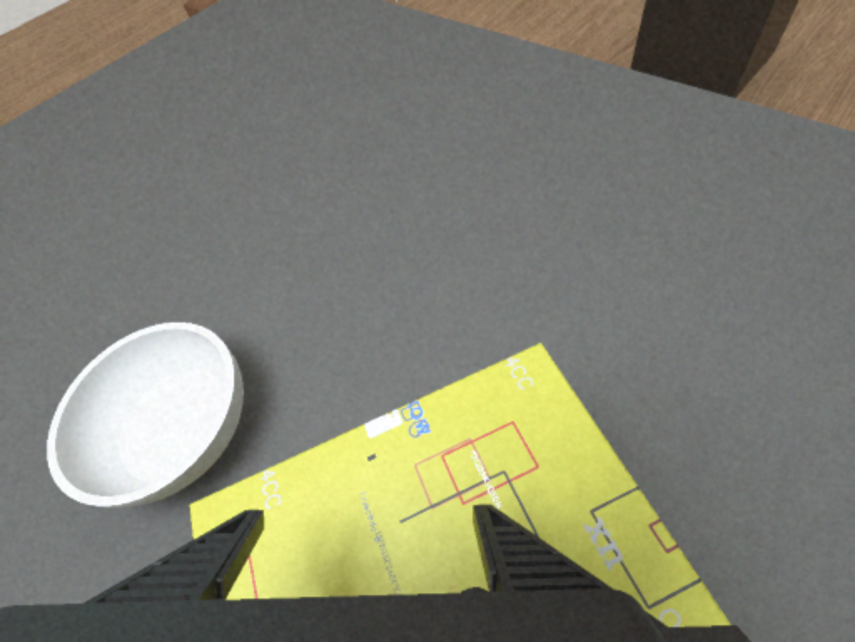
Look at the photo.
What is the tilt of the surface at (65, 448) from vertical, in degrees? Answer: 6 deg
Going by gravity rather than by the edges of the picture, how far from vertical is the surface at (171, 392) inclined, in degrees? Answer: 90 deg
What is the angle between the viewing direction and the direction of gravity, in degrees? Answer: 33 deg
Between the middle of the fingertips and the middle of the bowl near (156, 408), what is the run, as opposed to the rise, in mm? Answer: 160 millimeters
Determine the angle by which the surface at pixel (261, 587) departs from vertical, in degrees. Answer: 90 deg
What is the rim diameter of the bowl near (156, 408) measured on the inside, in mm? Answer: 88 millimeters
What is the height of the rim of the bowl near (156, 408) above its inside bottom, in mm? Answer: 27 millimeters
